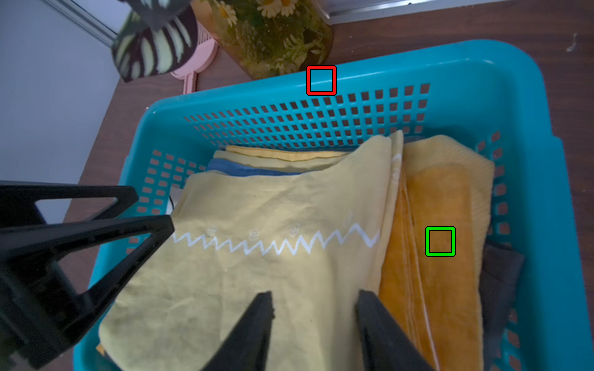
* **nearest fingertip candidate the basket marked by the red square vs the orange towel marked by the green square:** The orange towel.
